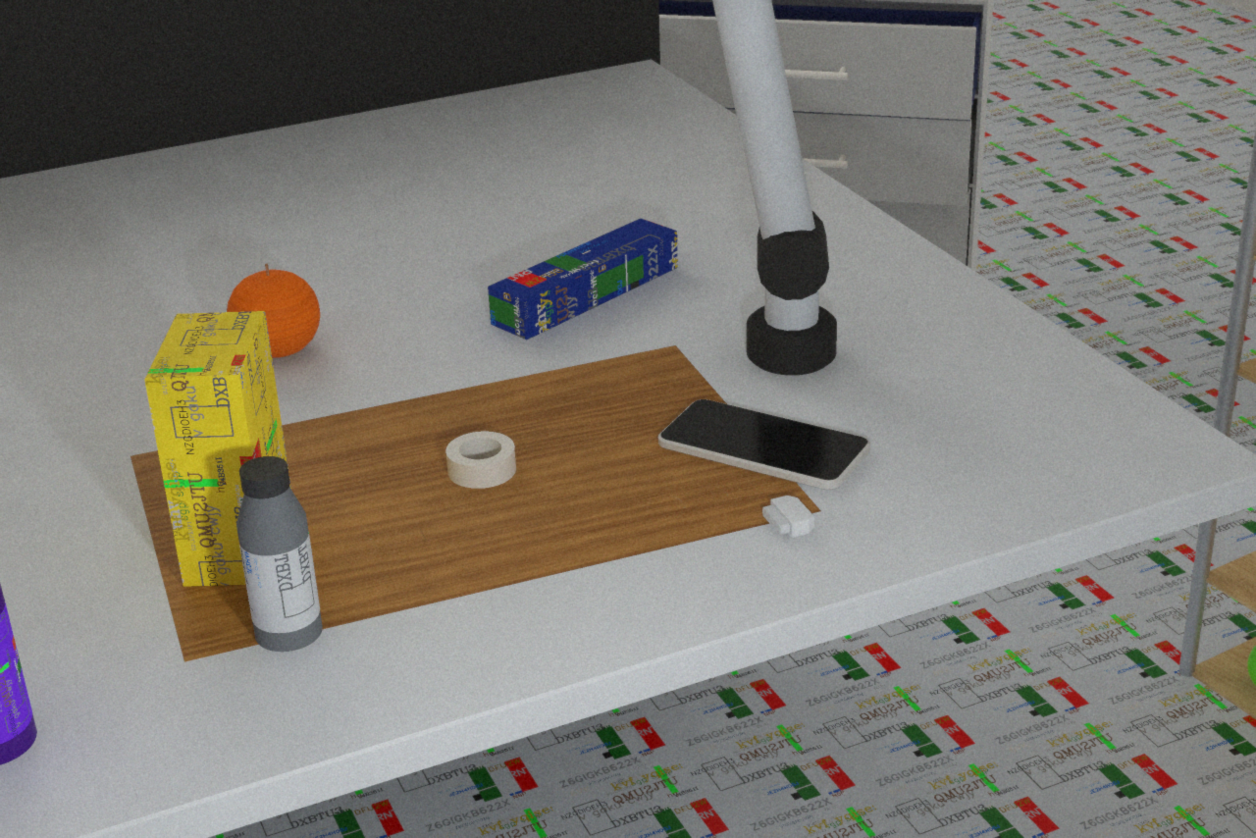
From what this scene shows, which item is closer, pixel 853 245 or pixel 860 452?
pixel 860 452

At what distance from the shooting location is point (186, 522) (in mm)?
1225

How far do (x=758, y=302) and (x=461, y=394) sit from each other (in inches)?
11.50

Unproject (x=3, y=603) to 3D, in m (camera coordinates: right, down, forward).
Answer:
(-0.365, 0.108, 1.067)

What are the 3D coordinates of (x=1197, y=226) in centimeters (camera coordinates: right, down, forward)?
(116.3, -39.4, 373.3)

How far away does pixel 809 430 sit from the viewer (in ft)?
4.56

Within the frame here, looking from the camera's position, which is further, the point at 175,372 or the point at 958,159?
the point at 958,159

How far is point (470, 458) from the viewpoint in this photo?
1.38 metres

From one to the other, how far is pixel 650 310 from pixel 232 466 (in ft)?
1.64

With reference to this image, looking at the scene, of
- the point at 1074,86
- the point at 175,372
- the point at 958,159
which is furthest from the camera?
the point at 1074,86

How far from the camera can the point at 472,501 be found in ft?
4.37

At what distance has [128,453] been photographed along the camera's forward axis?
141.2 centimetres

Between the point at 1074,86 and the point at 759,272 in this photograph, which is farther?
the point at 1074,86

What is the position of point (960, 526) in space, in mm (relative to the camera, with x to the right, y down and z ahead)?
(233, 75, 1283)

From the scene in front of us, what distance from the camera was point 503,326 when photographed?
1571 millimetres

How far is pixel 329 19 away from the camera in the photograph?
199.9cm

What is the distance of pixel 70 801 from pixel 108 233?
0.85 m

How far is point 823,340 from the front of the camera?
58.05 inches

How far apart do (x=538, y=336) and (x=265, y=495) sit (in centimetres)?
47.0

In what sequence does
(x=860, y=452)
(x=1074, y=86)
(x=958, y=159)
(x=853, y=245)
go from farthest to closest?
(x=1074, y=86)
(x=958, y=159)
(x=853, y=245)
(x=860, y=452)

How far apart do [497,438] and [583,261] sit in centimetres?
27.9

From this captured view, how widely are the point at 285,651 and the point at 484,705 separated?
0.15 meters

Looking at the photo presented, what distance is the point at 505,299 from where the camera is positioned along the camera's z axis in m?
1.55
